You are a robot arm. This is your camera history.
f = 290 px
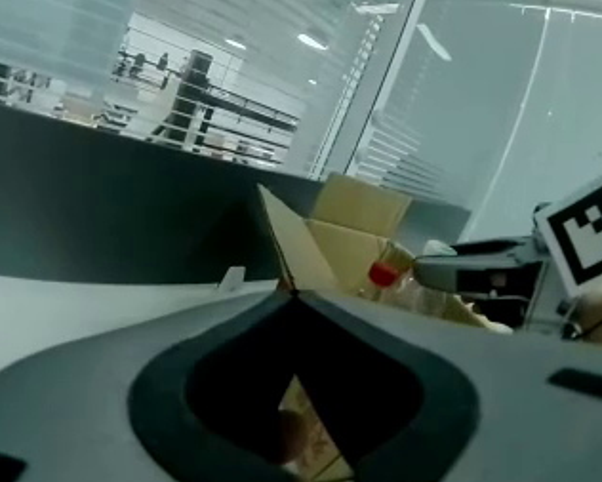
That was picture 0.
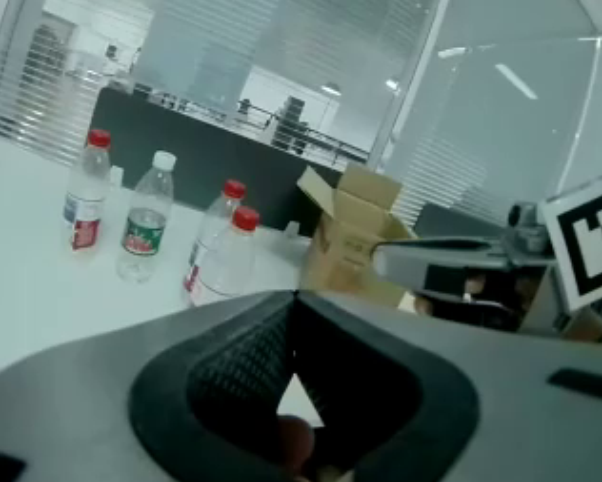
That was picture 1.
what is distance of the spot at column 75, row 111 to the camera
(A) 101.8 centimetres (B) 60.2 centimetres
B

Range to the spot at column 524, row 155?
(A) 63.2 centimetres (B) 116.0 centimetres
B

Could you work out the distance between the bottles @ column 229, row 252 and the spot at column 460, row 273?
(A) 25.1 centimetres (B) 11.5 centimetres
A

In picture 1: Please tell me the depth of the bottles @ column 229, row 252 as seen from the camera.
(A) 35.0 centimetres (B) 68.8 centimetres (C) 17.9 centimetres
A

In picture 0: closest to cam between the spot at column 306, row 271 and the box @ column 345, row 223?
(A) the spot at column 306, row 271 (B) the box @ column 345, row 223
A

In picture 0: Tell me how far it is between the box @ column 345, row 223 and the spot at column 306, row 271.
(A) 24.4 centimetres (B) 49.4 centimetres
A

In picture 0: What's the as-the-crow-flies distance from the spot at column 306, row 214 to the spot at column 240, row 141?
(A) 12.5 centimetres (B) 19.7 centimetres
B

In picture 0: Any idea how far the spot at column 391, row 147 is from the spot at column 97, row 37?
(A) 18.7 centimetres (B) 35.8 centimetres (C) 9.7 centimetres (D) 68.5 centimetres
D

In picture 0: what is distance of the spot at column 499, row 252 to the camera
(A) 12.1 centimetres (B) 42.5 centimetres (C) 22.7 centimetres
C

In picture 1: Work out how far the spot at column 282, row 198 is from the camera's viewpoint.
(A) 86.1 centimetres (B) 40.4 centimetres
A

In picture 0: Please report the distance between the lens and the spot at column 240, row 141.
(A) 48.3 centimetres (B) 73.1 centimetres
A

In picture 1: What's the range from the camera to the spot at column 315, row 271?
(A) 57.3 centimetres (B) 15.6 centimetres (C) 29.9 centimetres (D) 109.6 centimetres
A

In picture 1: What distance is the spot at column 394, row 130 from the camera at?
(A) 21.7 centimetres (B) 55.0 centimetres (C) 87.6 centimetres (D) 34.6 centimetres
C

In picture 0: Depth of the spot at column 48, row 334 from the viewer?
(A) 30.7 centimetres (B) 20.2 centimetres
A

